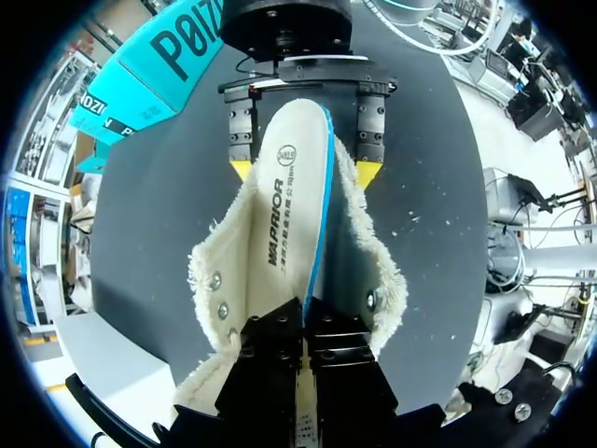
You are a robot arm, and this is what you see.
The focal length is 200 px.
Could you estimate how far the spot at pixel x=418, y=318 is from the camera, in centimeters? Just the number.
14.8

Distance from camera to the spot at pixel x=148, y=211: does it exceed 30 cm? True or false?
false

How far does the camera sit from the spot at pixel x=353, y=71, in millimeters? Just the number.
99

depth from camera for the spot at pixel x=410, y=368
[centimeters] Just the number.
14.2

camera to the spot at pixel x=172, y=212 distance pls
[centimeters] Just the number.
19.6

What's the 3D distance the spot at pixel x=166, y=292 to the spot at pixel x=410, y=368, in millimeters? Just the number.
286

